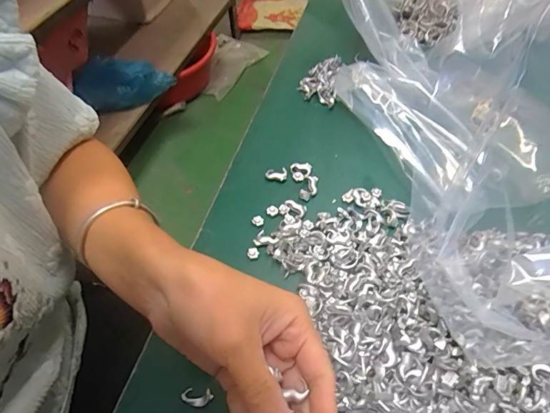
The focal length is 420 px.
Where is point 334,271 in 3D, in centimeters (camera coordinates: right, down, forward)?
(4.7, 5.1, 33.0)

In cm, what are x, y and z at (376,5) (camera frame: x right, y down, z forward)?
(10.8, -21.4, 45.0)

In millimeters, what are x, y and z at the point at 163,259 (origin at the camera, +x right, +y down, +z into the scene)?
(-61, 29, 232)

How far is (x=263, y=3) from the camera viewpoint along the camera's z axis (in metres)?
1.979

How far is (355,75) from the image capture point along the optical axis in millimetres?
392

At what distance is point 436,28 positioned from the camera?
1.737 feet

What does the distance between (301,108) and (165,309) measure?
300mm

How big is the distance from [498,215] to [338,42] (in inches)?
13.71

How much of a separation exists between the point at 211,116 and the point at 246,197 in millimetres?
1231

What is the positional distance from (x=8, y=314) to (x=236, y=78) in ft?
5.137

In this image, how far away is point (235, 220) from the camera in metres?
0.364

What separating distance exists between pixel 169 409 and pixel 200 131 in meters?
1.350

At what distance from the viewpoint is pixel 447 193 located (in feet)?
1.131

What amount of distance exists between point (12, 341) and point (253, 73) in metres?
1.600

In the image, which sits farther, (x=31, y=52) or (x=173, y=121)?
(x=173, y=121)

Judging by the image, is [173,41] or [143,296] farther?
[173,41]

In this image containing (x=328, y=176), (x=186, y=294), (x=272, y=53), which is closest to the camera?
(x=186, y=294)

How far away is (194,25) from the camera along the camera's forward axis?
1.612 meters

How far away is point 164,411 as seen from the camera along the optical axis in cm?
27.1

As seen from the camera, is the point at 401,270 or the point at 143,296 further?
the point at 401,270

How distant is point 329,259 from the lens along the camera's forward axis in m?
0.336

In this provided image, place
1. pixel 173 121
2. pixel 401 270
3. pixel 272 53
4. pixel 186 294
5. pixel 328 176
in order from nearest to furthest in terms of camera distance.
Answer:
pixel 186 294 → pixel 401 270 → pixel 328 176 → pixel 173 121 → pixel 272 53

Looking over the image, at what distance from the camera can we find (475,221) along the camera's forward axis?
341 millimetres
